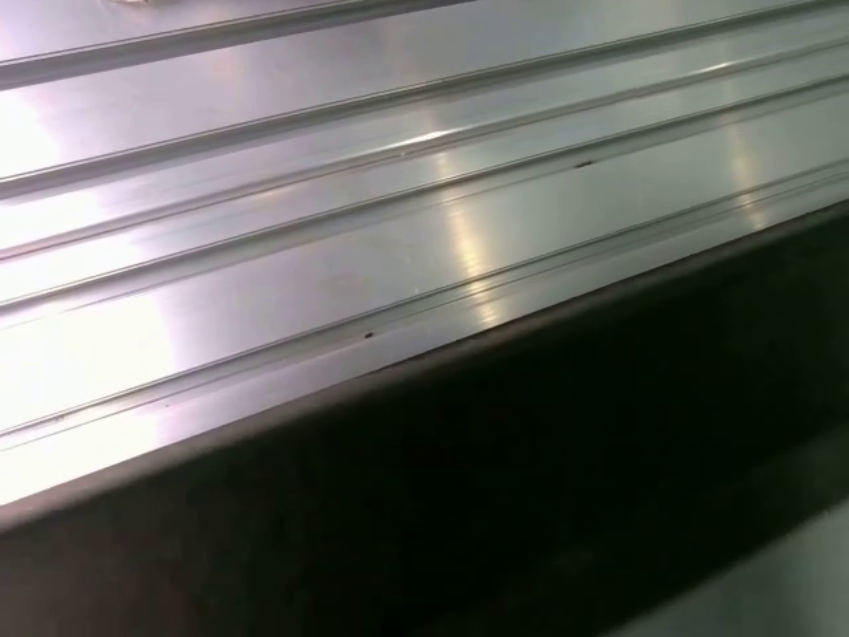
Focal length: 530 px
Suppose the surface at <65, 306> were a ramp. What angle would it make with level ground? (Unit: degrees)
0 degrees
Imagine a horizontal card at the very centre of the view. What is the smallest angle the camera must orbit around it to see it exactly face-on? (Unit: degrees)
14 degrees
